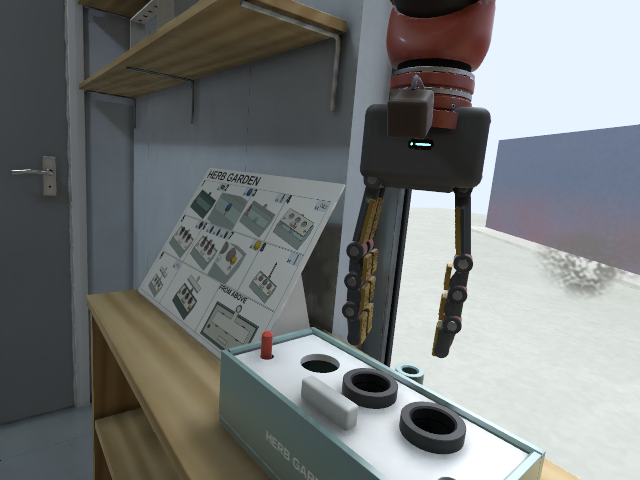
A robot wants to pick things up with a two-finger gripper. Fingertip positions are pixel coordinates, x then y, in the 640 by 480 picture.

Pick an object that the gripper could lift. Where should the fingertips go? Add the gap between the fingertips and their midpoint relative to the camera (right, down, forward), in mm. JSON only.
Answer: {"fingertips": [[290, 387], [366, 433]], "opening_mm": 86, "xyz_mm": [5, 144, 343]}

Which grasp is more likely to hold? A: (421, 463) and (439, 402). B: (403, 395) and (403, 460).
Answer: A

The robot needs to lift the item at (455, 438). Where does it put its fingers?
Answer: [[387, 416], [478, 442]]

